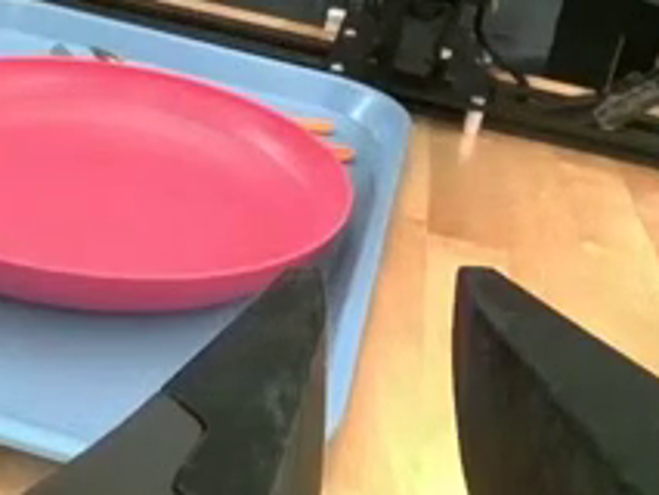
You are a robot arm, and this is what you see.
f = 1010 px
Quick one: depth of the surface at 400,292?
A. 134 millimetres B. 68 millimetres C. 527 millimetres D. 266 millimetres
C.
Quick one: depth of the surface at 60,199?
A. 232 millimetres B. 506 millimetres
B.
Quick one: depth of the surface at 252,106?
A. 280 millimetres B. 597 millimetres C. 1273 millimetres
B.
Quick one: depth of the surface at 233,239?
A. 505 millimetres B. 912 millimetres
A.
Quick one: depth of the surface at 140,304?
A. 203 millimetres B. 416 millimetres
B.
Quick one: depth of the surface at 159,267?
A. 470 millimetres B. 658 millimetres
A.
